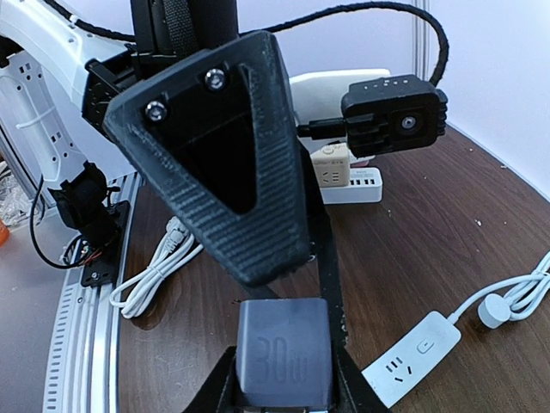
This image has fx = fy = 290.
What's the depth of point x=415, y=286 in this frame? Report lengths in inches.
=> 12.3in
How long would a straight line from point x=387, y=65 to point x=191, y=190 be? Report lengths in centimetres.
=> 71.6cm
